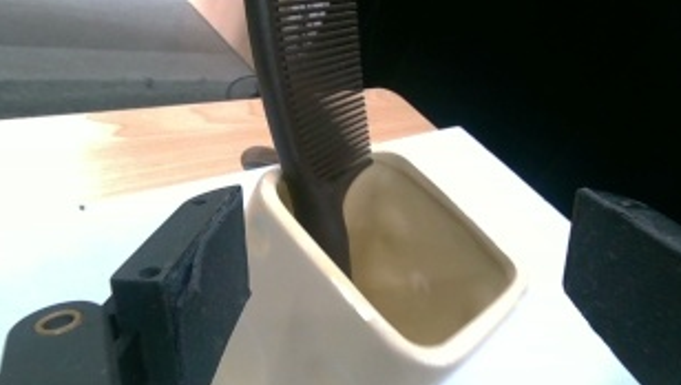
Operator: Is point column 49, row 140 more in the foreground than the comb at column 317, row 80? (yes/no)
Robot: no
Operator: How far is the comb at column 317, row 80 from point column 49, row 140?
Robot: 0.234 m
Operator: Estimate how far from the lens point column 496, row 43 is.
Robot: 1.178 m
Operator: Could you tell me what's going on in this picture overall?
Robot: A dark comb stands upright in an open, cream-colored container on a white surface, with a strip of light wood behind it. Dark gripper jaws reach in from the left and right edges. The upper right background is almost completely black, while a grey surface shows at the upper left.
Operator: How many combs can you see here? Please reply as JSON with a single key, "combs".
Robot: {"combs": 1}
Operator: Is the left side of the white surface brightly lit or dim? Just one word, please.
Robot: Bright
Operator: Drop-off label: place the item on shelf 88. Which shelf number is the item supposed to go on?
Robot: The item should go on shelf 88.
